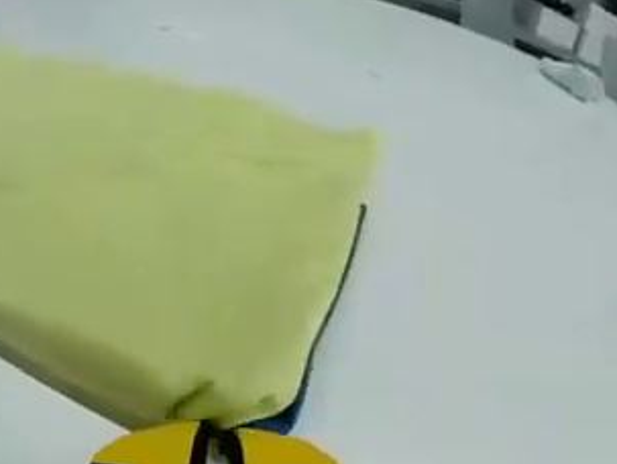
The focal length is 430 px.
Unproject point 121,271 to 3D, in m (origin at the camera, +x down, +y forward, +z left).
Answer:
(0.016, 0.153, 0.071)

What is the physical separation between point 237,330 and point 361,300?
64 millimetres

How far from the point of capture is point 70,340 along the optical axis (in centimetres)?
12.5

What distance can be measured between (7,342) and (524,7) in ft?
9.090

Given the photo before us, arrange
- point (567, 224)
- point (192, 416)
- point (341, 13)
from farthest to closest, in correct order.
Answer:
point (341, 13) → point (567, 224) → point (192, 416)

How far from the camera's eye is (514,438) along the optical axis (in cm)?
14.7

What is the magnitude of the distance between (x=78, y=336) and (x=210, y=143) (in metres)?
0.143

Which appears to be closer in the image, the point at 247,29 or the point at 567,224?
the point at 567,224

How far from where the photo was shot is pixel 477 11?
1.379 meters

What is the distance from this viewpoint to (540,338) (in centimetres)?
19.2

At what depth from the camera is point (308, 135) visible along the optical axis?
271mm

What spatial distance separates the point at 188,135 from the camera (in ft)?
0.793

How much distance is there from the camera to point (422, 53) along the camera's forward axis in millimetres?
540

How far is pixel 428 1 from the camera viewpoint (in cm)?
174.4

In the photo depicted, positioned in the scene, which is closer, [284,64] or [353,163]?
[353,163]

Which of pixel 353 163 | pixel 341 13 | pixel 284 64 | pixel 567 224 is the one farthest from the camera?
pixel 341 13

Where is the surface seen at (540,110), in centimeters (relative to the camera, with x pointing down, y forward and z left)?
(-15.4, 49.9, -31.8)

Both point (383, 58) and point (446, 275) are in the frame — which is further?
point (383, 58)

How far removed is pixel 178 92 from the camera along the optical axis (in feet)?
0.932

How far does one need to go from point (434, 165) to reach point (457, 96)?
183 millimetres

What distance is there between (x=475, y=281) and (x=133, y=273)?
165mm

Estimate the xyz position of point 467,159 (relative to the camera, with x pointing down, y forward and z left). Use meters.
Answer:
(-0.054, 0.318, -0.126)

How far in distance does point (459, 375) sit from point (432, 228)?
9.4cm
